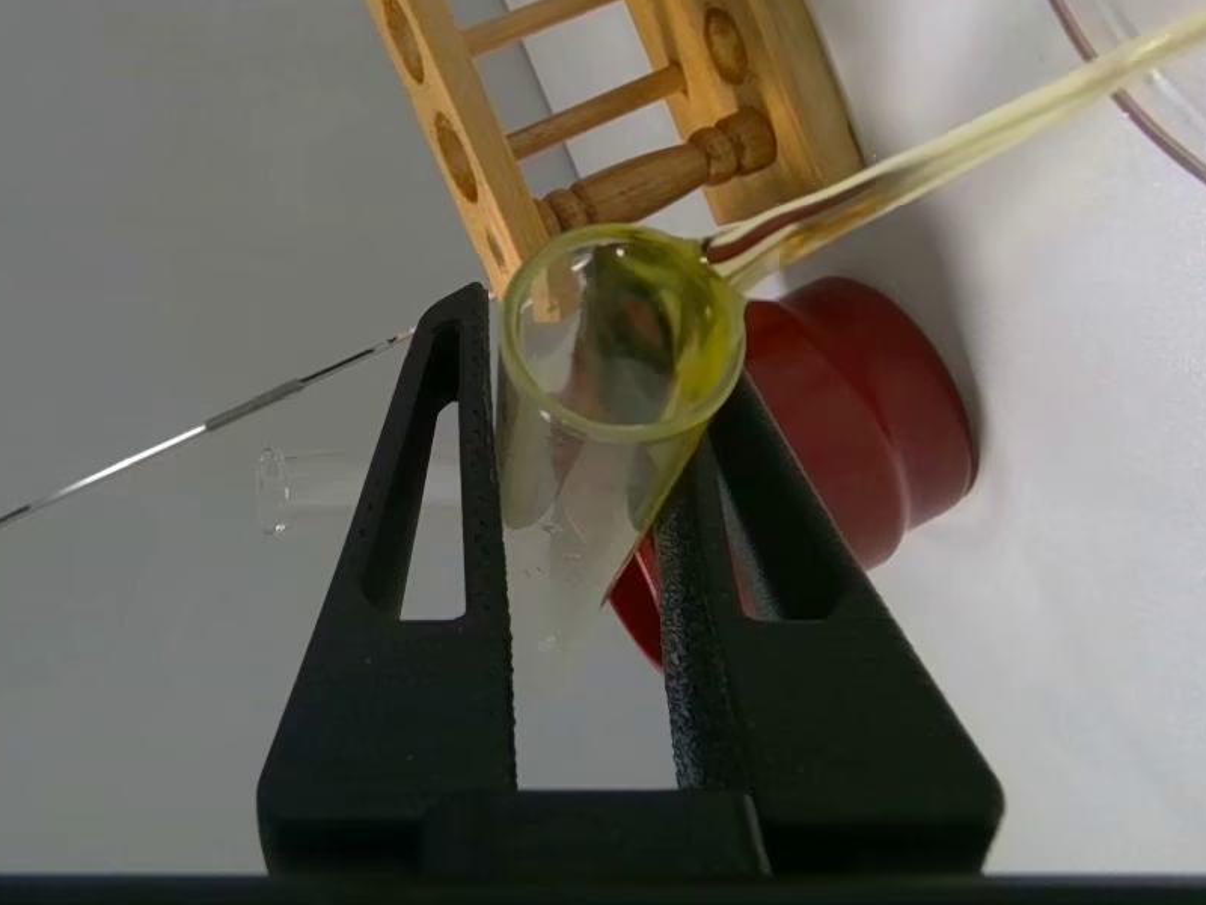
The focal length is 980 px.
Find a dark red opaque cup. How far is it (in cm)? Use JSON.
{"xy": [847, 371], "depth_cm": 23.4}
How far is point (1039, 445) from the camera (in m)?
0.218
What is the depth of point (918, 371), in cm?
23.5
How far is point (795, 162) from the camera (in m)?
0.236
